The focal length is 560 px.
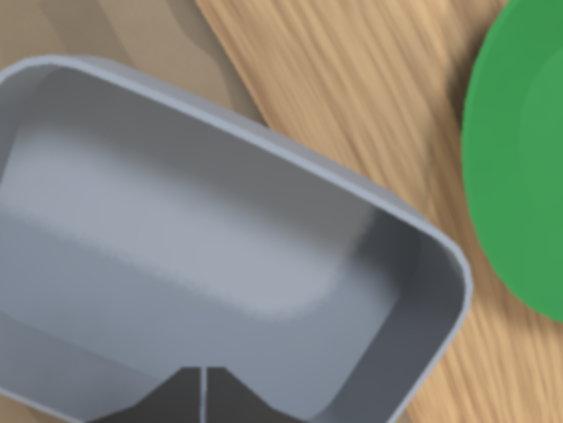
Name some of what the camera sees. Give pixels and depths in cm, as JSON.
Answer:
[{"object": "bin", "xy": [179, 257], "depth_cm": 22.4}]

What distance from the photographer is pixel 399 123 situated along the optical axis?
0.222 metres

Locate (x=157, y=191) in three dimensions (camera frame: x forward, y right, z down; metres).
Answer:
(0.216, -0.048, -0.008)

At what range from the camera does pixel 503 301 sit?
0.815 feet

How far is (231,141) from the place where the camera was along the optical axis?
0.701 feet

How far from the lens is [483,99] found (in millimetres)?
203

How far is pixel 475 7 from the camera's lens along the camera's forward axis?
212mm

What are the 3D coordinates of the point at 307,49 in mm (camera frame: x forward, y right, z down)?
(211, 11, -62)

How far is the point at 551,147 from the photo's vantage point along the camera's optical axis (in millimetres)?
226

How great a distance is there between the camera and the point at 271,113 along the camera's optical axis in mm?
216

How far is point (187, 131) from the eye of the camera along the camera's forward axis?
211 millimetres
